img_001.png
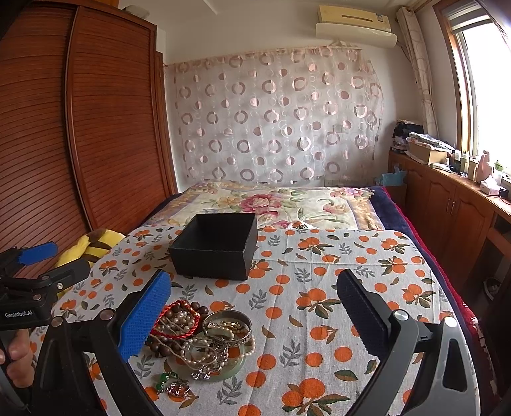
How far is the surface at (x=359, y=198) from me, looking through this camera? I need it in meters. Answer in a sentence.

Measured from the camera, the surface at (x=359, y=198) is 1.24 meters away.

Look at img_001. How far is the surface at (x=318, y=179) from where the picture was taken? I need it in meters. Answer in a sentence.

The z-distance from the camera to the surface at (x=318, y=179) is 2.16 meters.

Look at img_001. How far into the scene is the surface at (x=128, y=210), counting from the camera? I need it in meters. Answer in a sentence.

The z-distance from the camera to the surface at (x=128, y=210) is 1.02 meters.

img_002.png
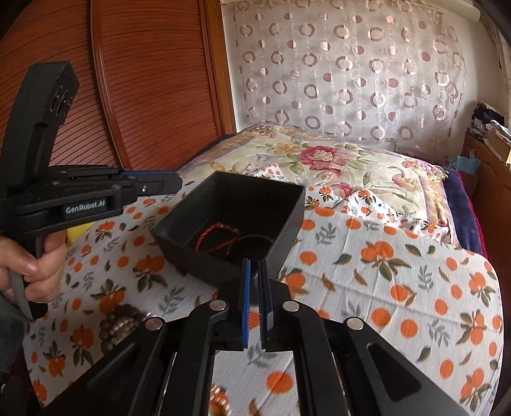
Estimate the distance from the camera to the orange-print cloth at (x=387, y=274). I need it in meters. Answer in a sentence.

Along the camera's viewing axis, the orange-print cloth at (x=387, y=274) is 0.18 meters out.

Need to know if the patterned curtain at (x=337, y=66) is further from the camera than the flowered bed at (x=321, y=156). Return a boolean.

true

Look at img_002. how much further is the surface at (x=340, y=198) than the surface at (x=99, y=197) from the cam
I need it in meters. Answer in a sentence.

The surface at (x=340, y=198) is farther from the camera than the surface at (x=99, y=197) by 0.64 meters.

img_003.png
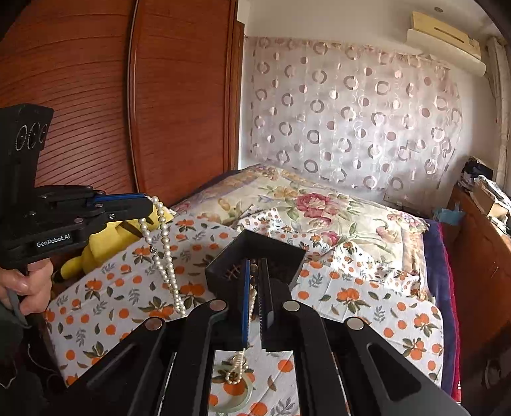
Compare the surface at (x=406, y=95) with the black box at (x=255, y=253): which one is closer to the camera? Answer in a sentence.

For the surface at (x=406, y=95) versus the black box at (x=255, y=253), closer to the camera is the black box at (x=255, y=253).

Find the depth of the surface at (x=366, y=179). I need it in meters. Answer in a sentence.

The surface at (x=366, y=179) has a depth from the camera of 1.86 meters.

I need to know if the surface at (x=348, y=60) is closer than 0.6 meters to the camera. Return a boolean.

false

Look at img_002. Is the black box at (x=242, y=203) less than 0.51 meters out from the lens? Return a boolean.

true

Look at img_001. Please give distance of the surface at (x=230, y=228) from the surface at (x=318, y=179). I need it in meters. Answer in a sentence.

distance from the surface at (x=230, y=228) to the surface at (x=318, y=179) is roughly 1.93 meters

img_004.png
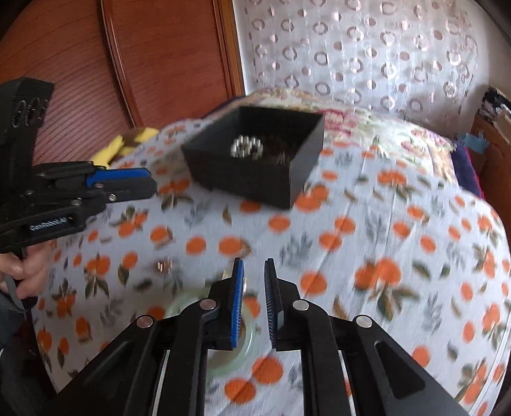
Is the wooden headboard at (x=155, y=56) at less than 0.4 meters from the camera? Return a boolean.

false

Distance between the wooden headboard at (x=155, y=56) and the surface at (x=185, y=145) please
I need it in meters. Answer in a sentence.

The direct distance between the wooden headboard at (x=155, y=56) and the surface at (x=185, y=145) works out to 0.89 meters.

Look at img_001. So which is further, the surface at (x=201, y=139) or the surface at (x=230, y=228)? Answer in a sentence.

In terms of distance to the camera, between the surface at (x=201, y=139) and the surface at (x=230, y=228) the larger belongs to the surface at (x=201, y=139).

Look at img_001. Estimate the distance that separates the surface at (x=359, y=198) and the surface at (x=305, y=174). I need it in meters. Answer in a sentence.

The direct distance between the surface at (x=359, y=198) and the surface at (x=305, y=174) works out to 0.99 meters.

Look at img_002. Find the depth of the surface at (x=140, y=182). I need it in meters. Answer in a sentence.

The surface at (x=140, y=182) sits 0.14 meters from the camera.

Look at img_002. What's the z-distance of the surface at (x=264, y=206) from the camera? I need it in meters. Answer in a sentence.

The range from the camera to the surface at (x=264, y=206) is 0.26 meters.

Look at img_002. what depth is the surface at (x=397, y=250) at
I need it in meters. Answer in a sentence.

The camera sees the surface at (x=397, y=250) at a depth of 0.20 meters.

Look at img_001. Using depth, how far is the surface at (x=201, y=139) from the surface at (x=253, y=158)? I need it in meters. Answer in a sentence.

The distance separating the surface at (x=201, y=139) and the surface at (x=253, y=158) is roughly 0.65 meters.

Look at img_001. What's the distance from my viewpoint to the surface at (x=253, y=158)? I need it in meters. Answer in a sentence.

Relative to the camera, the surface at (x=253, y=158) sits at a depth of 2.19 meters.

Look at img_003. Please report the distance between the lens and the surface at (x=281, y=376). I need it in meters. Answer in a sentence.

Along the camera's viewing axis, the surface at (x=281, y=376) is 0.20 meters out.

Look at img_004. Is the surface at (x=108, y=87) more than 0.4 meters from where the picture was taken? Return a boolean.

true

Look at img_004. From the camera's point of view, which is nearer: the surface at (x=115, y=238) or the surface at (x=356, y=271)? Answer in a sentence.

Of the surface at (x=115, y=238) and the surface at (x=356, y=271), the lower depth value goes to the surface at (x=356, y=271).

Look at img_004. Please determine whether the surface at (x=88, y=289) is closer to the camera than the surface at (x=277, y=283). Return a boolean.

false

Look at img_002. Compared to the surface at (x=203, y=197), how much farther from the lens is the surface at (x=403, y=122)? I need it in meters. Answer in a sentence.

Depth-wise, the surface at (x=403, y=122) exceeds the surface at (x=203, y=197) by 1.13 meters.

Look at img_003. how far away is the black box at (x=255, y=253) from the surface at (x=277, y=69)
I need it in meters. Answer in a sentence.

As the crow flies, the surface at (x=277, y=69) to the black box at (x=255, y=253) is 2.14 meters.

